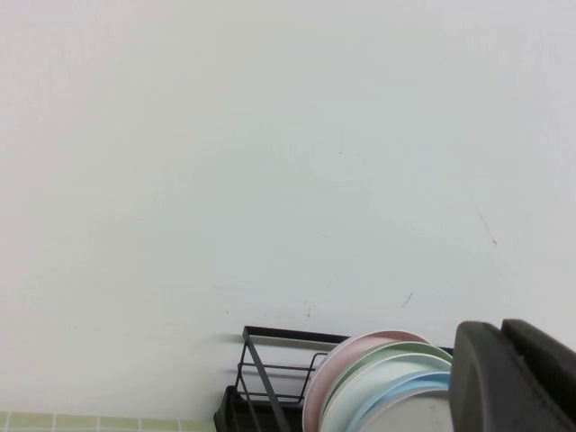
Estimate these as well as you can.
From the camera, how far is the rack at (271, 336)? 725 mm
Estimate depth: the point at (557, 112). 720 mm
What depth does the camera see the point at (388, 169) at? 690 mm
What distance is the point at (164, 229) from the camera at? 647 mm
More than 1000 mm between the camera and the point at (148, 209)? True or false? False
